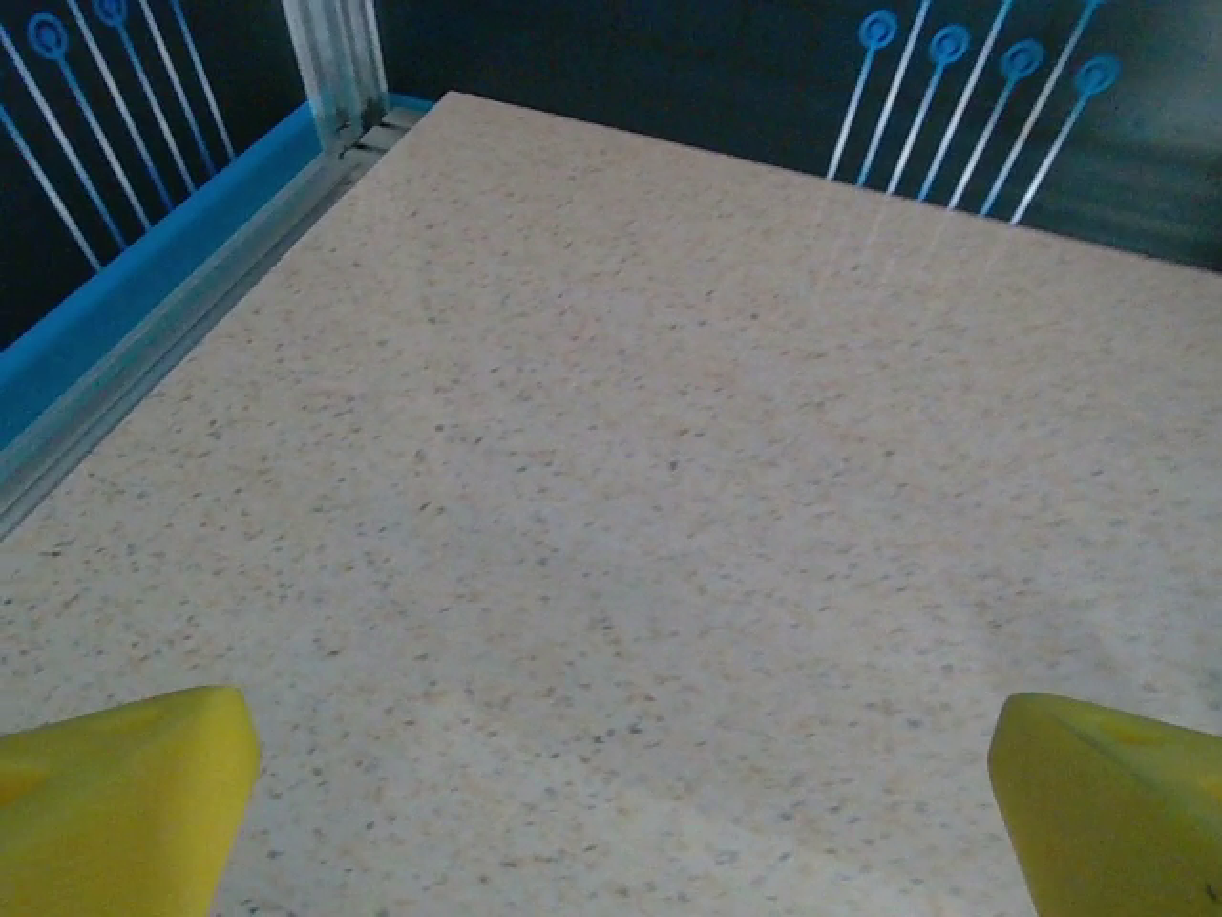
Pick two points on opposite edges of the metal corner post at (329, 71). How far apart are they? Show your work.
True size ≈ 5.2 cm
Edge pixels: (302, 78), (380, 59)
Size in pixels = √((380 - 302)² + (78 - 59)²) = 80 px
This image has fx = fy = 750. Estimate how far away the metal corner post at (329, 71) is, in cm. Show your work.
Distance from the camera = focal length × true size / size in pixels = 750 × 5.2 / 80 = 48.8 cm
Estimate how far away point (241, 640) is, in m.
0.253
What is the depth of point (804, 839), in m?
0.225
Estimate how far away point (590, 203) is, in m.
0.422
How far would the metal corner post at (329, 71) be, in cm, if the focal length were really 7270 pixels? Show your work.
Distance from the camera = focal length × true size / size in pixels = 7270 × 5.2 / 80 = 472.6 cm
